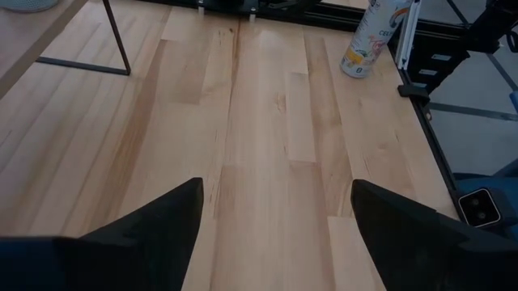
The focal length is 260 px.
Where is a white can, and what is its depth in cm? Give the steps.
Position in the image: (385, 12)
Edge pixels: (359, 25), (387, 42)
Apparent span = √((387 − 359)² + (42 − 25)²) = 33 px
Real span ≈ 5.3 cm
Depth = focal length × real span ÷ apparent span = 260 × 5.3 ÷ 33 = 41.8 cm
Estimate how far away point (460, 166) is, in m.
1.497
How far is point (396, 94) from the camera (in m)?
0.491
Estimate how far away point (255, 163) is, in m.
0.362
